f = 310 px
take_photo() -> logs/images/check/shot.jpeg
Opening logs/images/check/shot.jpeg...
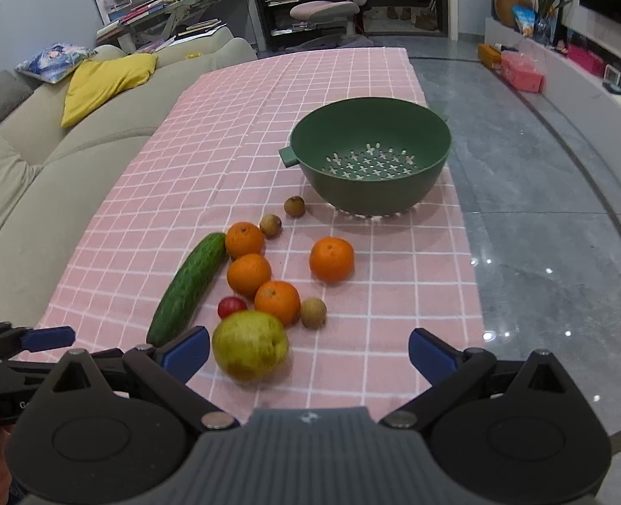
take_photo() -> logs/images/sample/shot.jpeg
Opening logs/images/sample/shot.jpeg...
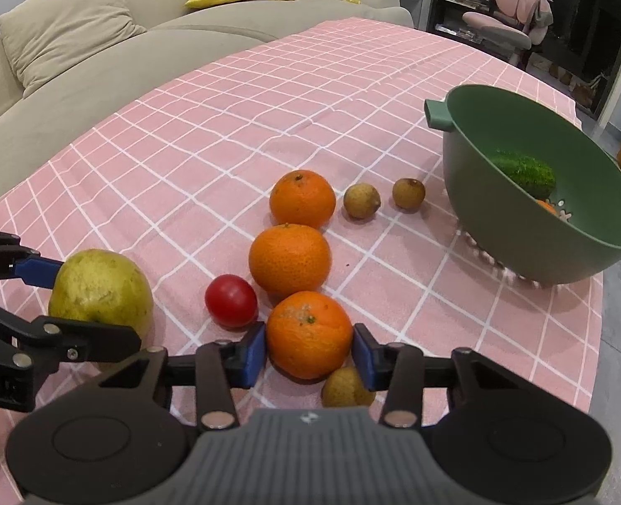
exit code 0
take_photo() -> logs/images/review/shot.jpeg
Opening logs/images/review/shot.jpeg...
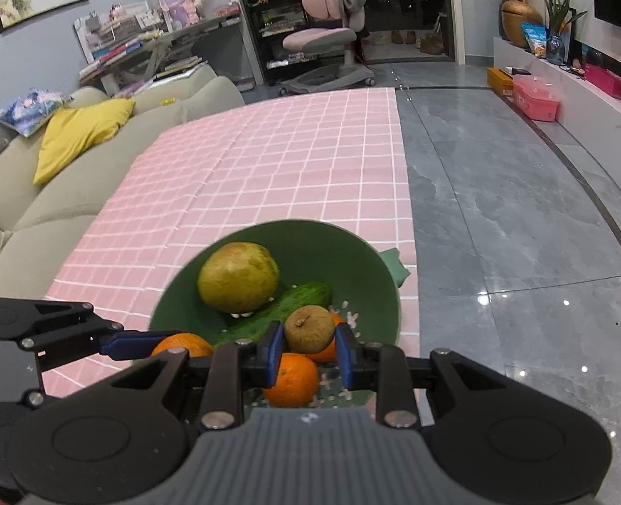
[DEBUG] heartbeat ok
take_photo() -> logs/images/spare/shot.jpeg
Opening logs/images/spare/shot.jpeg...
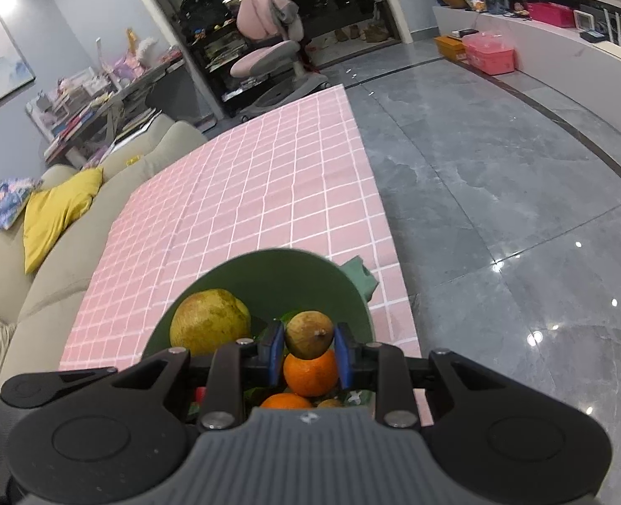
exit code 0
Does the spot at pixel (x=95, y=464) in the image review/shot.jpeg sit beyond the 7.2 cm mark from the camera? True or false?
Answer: false
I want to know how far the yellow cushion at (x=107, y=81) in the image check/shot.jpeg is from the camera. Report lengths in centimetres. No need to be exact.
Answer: 97 cm
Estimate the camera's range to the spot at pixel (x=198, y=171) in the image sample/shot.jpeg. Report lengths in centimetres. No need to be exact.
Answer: 26 cm
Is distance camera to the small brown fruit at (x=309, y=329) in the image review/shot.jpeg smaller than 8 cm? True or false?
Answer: false
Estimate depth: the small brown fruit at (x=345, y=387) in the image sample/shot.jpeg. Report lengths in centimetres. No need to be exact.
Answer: 13 cm
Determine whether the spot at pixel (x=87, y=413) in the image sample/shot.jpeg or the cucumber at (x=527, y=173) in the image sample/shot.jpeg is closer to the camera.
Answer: the spot at pixel (x=87, y=413) in the image sample/shot.jpeg
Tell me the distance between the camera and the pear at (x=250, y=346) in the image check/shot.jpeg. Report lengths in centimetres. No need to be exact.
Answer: 23 cm
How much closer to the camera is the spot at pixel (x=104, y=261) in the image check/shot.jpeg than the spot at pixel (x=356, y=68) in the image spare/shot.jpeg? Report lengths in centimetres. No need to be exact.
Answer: 164 cm
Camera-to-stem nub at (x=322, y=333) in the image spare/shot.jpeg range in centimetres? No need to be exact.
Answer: 14 cm
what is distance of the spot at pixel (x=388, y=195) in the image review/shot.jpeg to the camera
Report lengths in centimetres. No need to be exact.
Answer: 40 cm
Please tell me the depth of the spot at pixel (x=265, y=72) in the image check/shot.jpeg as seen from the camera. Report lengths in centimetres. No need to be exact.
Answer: 78 cm
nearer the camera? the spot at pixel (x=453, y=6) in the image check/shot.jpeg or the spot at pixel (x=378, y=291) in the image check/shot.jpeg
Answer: the spot at pixel (x=378, y=291) in the image check/shot.jpeg
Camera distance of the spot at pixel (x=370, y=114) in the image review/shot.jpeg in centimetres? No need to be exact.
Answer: 59 cm
